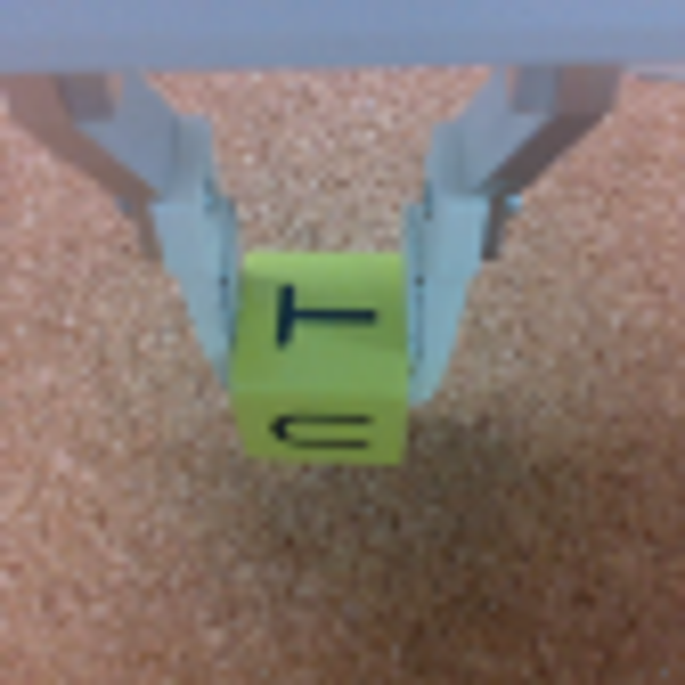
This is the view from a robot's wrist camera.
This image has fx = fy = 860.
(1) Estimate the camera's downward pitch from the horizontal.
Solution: Around 57 deg.
